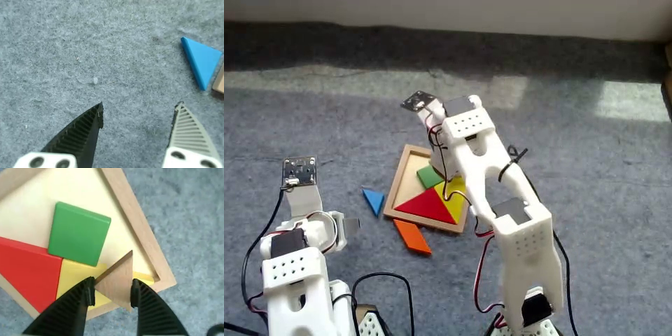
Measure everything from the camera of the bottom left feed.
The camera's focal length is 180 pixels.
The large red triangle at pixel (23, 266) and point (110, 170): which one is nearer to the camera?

point (110, 170)

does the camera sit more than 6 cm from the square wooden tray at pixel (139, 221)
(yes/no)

yes

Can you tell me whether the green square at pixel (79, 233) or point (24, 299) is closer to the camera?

the green square at pixel (79, 233)

